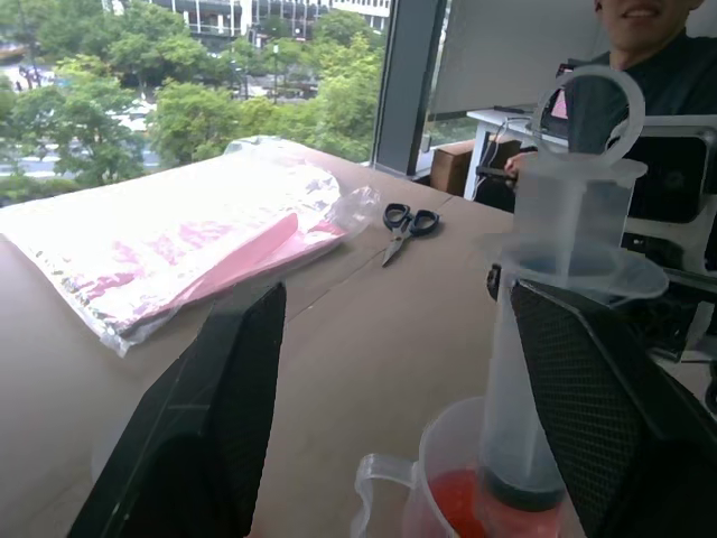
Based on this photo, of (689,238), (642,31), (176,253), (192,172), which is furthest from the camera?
(642,31)

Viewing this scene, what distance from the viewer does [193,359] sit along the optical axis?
6.8cm

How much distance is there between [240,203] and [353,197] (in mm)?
143

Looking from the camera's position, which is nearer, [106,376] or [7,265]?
[106,376]

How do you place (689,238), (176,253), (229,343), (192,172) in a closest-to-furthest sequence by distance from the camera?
(229,343) → (689,238) → (176,253) → (192,172)

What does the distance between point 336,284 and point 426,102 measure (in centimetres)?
73.3

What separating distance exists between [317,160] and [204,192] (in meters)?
0.189

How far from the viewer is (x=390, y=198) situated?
2.268 ft

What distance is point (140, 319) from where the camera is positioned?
13.50 inches

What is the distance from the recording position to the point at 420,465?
0.150 m

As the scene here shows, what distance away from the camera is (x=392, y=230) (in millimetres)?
557

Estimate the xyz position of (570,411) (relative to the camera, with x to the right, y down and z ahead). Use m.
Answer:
(0.036, 0.024, 0.076)

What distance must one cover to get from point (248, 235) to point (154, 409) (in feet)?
1.382

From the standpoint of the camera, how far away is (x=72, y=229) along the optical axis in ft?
1.520

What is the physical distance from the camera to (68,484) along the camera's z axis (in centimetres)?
25.3

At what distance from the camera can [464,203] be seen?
725mm

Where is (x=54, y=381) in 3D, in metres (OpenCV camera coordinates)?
(-0.226, 0.081, 0.324)

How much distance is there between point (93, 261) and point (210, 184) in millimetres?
228

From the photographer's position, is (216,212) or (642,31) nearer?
(216,212)

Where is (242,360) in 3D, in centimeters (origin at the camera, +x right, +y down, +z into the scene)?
(-1.8, 1.4, 6.9)

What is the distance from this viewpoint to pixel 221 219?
20.27 inches

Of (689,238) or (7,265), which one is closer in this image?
(689,238)

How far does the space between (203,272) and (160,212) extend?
174mm
